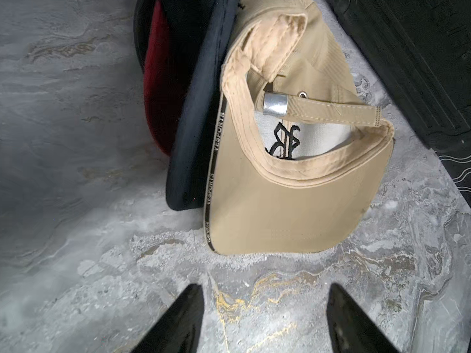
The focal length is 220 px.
For the fingertips to meet the tan cap at (303,146), what sideways, vertical and forward/back shift is required in cm? Number only. Count right and down and forward as positive.
=> (+3.9, -1.1, +15.1)
Say whether I should move up or down, in my camera's view, to point at the strap at (295,108).
=> up
Would the gripper still be short of the strap at (295,108) after advancing 9 cm in the direction it points?
=> yes
Camera view: the strap at (295,108) left or right of the gripper?
=> right
